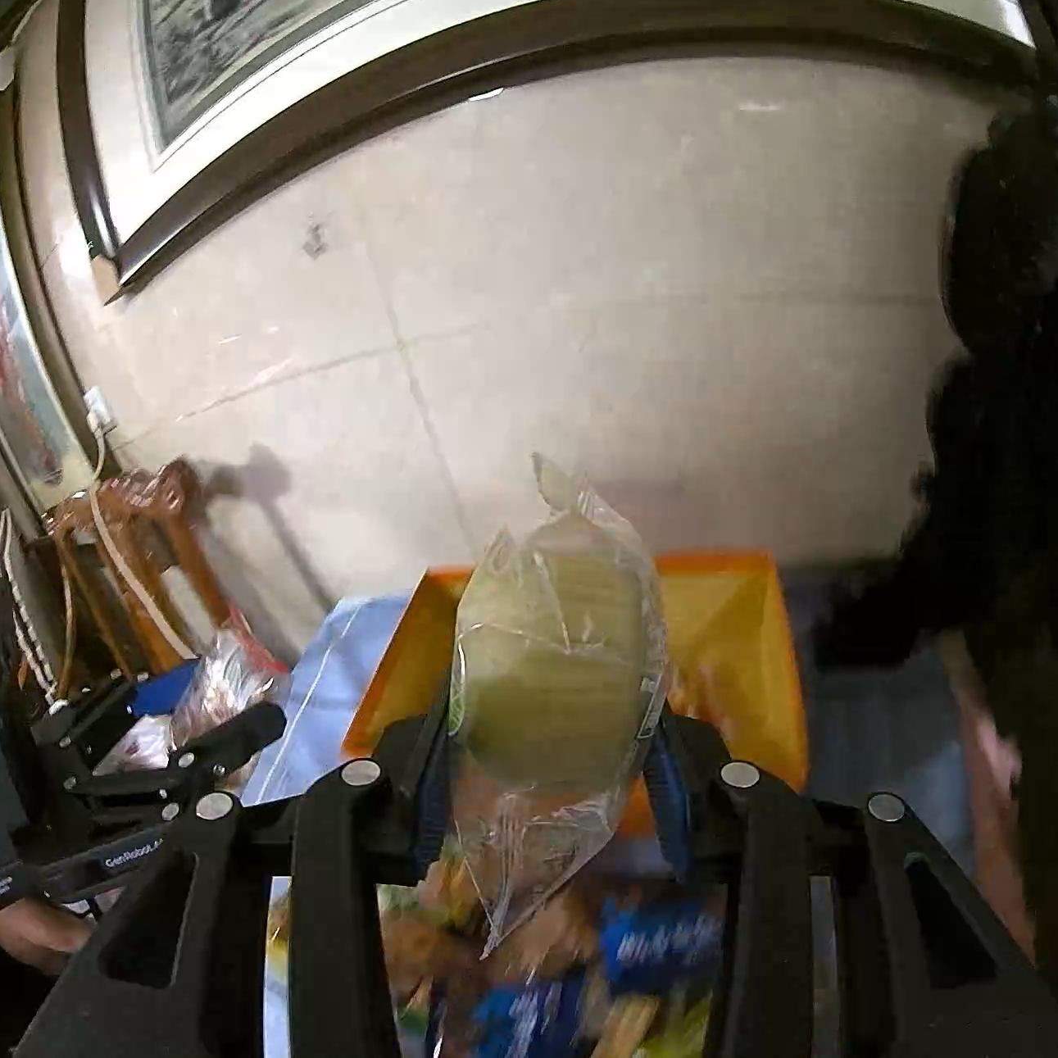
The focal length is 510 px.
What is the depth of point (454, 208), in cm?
33.9
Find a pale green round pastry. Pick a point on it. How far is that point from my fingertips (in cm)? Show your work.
Where the fingertips would meet: pixel (557, 689), depth: about 12.9 cm
Pale green round pastry: pixel (559, 674), depth: about 10.0 cm
Ahead = object depth - fingertip depth = 10.0 - 12.9 = -2.9 cm
Right of the fingertips: about 0.0 cm
Down from the fingertips: about -1.1 cm
Distance = sqrt(ahead^2 + right^2 + down^2) = sqrt((-2.9)^2 + 0.0^2 + (-1.1)^2) = 3.1 cm
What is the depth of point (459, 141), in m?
0.299
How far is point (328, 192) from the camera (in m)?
0.339
